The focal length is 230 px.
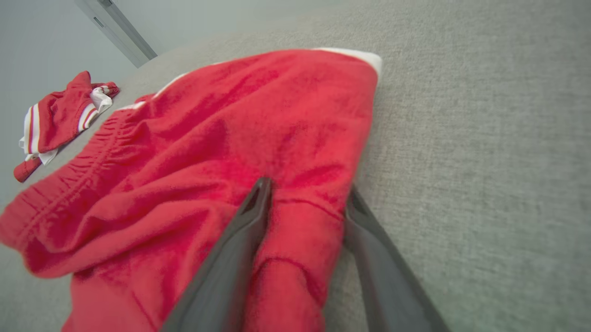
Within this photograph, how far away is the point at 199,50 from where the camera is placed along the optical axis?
0.311 m

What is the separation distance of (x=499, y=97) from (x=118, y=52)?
1.034m

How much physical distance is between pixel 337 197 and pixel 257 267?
0.037 meters

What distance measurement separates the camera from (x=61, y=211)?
0.099 m

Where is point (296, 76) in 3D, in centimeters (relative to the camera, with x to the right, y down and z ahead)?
(0.0, -3.9, 10.0)

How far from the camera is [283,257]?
73 mm

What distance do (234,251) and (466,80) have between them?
0.416 feet

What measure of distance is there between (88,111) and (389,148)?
40.0cm

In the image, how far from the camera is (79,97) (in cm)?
32.0

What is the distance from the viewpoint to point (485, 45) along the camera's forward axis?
116 mm

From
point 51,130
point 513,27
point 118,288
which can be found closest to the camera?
point 118,288

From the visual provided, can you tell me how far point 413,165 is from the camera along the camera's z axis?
0.303 ft

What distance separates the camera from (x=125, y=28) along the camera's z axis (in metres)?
0.803

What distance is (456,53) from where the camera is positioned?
120 mm

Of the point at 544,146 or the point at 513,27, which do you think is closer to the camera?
the point at 544,146

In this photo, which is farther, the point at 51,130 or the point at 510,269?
the point at 51,130

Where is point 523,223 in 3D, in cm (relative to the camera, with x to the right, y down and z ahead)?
(7.1, 1.8, 6.8)

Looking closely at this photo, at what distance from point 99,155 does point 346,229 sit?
12.8 centimetres

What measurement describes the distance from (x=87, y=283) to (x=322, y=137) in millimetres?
121

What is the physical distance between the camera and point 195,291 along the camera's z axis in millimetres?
60

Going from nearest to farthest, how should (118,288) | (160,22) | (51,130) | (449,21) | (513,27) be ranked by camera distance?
(118,288)
(513,27)
(449,21)
(51,130)
(160,22)

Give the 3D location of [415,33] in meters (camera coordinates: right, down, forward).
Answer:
(0.077, -0.085, 0.145)

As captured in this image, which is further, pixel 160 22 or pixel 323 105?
pixel 160 22
